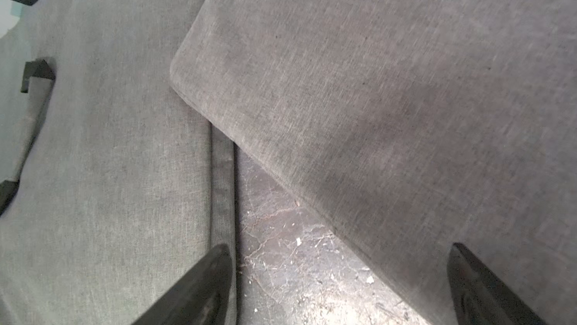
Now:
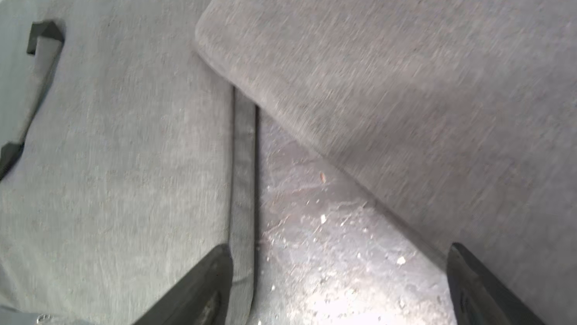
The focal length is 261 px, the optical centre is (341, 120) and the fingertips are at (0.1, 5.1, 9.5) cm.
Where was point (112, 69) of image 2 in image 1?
[98, 106]
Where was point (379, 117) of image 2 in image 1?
[334, 148]
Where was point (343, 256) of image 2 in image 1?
[318, 277]
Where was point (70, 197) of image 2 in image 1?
[62, 232]
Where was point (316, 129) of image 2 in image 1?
[279, 162]
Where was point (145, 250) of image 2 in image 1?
[133, 280]
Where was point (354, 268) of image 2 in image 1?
[328, 288]
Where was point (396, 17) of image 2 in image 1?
[346, 52]
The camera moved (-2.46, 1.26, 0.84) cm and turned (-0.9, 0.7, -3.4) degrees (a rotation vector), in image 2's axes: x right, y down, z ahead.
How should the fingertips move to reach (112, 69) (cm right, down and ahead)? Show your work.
Same point in image 1: (98, 106)
Lens distortion: small
With the camera's turn undone = (98, 106) rotated by (0.9, -0.7, 3.4) degrees = (93, 87)
Parallax in x = 93 - 112 = -19 px
Pixels from centre = 93 - 341 = -248 px
Depth = (focal length × move right - pixels from centre × move ahead) / parallax = (261 × (-2.46) - (-248) × 0.84) / (-19) = (-642.06 - (-208.32)) / (-19) = -433.74 / (-19) = 22.8 cm
Right of the camera ≈ -20.0 cm
Down from the camera ≈ -4.1 cm
From the fingertips = (right, down, depth) - fingertips = (-20.0, -4.1, 22.8) - (0.1, 5.1, 9.5) = (-20.1, -9.2, 13.3) cm
Would closing now pinch that exact spot? no
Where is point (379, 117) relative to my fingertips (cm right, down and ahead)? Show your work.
Same point in image 1: (334, 148)
Lens distortion: small
With the camera's turn undone = (334, 148) rotated by (0.9, -0.7, 3.4) degrees = (329, 143)
Parallax in x = 329 - 379 = -50 px
Pixels from centre = 329 - 341 = -12 px
Depth = (focal length × move right - pixels from centre × move ahead) / parallax = (261 × (-2.46) - (-12) × 0.84) / (-50) = (-642.06 - (-10.08)) / (-50) = -631.98 / (-50) = 12.6 cm
Right of the camera = (x - centre x) × depth / focal length = (379 - 341) × 12.6 / 261 = 1.8 cm
Down from the camera = (y - centre y) × depth / focal length = (117 - 120) × 12.6 / 261 = -0.1 cm
From the fingertips = (right, down, depth) - fingertips = (1.8, -0.1, 12.6) - (0.1, 5.1, 9.5) = (1.7, -5.2, 3.1) cm
Would closing now pinch that exact spot? no
